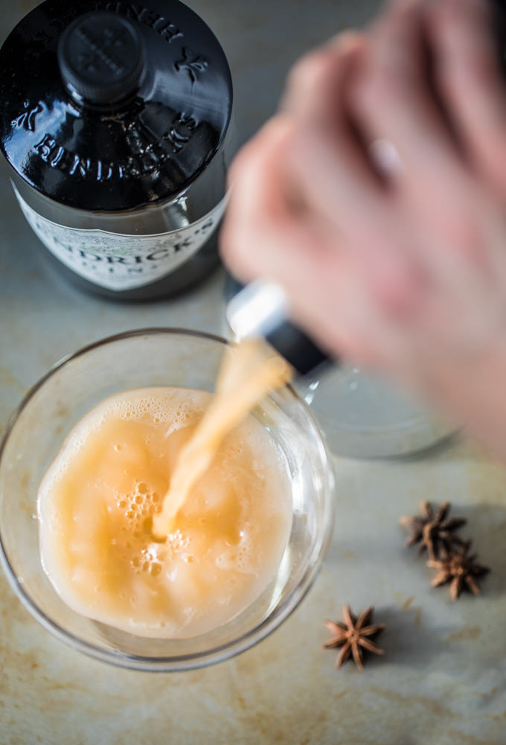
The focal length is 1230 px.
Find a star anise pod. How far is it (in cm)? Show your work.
Location: (434, 531)
Opposite edges: (399, 519), (463, 542)
Apparent span = sqrt((463 - 399)^2 + (542 - 519)^2) = 68 px
Physical span: about 2.7 cm
Depth = focal length * physical span / apparent span = 1230 * 2.7 / 68 = 48.8 cm
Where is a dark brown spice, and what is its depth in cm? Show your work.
Location: (354, 636)
Opposite edges: (339, 667), (371, 606)
Apparent span = sqrt((371 - 339)^2 + (667 - 606)^2) = 69 px
Physical span: about 2.7 cm
Depth = focal length * physical span / apparent span = 1230 * 2.7 / 69 = 48.1 cm
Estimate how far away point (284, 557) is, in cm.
46.4
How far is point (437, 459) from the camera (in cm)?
50.3
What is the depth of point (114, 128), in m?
0.402
